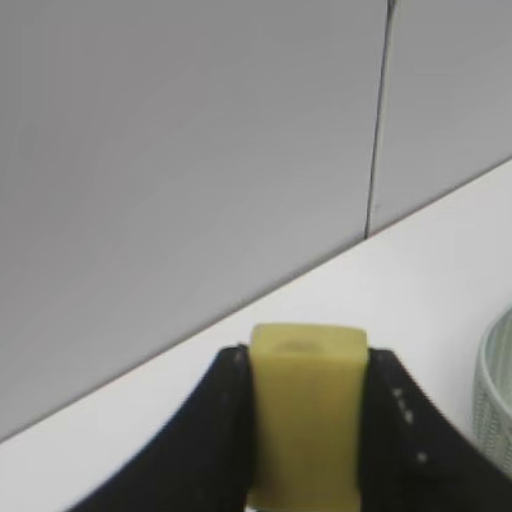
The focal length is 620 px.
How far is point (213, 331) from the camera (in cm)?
37.2
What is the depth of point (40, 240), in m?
0.265
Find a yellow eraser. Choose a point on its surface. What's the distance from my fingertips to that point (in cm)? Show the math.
Where the fingertips would meet: at (306, 410), depth ~ 12.0 cm
Yellow eraser: at (307, 367), depth ~ 10.2 cm
Forward = object depth - fingertip depth = 10.2 - 12.0 = -1.8 cm
Right of the fingertips ~ 0.0 cm
Down from the fingertips ~ -1.2 cm
Straight-line distance = sqrt(forward**2 + right**2 + down**2) = sqrt((-1.8)**2 + 0.0**2 + (-1.2)**2) = 2.2 cm
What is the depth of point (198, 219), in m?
0.314
